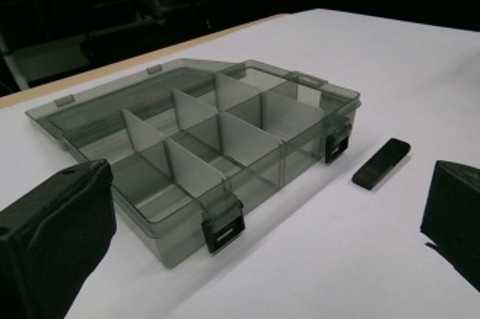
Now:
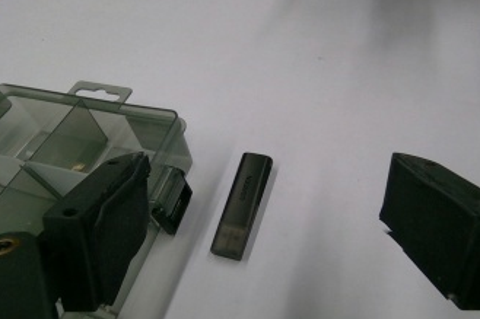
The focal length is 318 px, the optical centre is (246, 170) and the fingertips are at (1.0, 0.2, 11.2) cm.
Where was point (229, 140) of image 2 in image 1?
[379, 134]
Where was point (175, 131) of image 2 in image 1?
[350, 106]
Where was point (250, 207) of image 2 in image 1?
[388, 164]
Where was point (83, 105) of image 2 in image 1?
[296, 80]
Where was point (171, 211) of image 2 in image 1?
[331, 151]
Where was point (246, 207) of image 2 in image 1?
[384, 163]
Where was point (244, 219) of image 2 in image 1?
[383, 167]
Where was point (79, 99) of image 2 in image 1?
[296, 76]
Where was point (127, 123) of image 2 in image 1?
[319, 97]
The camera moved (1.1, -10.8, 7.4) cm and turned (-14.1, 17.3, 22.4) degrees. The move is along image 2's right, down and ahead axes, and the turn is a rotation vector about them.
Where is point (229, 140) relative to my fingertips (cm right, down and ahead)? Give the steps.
In image 1: (379, 134)
Lens distortion: small
Without the rotation = (379, 134) rotated by (14.1, -17.3, -22.4) degrees = (245, 27)
Disparity in y = 27 - 140 = -113 px
Pixels from centre = 27 - 170 = -143 px
Depth = (focal length * move down - pixels from centre * move ahead) / disparity = (318 * (-10.8) - (-143) * 7.4) / (-113) = (-3434.4 - (-1058.2)) / (-113) = -2376.2 / (-113) = 21.0 cm
Right of the camera = (x - centre x) * depth / focal length = (229 - 246) * 21.0 / 318 = -1.1 cm
Down from the camera = (y - centre y) * depth / focal length = (140 - 170) * 21.0 / 318 = -2.0 cm
Offset = (right, down, depth) - fingertips = (-1.1, -2.0, 21.0) - (1.0, 0.2, 11.2) = (-2.1, -2.2, 9.8) cm
Between the fingers? no
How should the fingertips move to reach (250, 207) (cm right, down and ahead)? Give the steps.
In image 1: (388, 164)
Lens distortion: small
Without the rotation = (388, 164) rotated by (14.1, -17.3, -22.4) degrees = (263, 54)
Disparity in y = 54 - 207 = -153 px
Pixels from centre = 54 - 170 = -116 px
Depth = (focal length * move down - pixels from centre * move ahead) / disparity = (318 * (-10.8) - (-116) * 7.4) / (-153) = (-3434.4 - (-858.4)) / (-153) = -2576 / (-153) = 16.8 cm
Right of the camera = (x - centre x) * depth / focal length = (250 - 246) * 16.8 / 318 = 0.2 cm
Down from the camera = (y - centre y) * depth / focal length = (207 - 170) * 16.8 / 318 = 2.0 cm
Offset = (right, down, depth) - fingertips = (0.2, 2.0, 16.8) - (1.0, 0.2, 11.2) = (-0.8, 1.8, 5.6) cm
Between the fingers? no
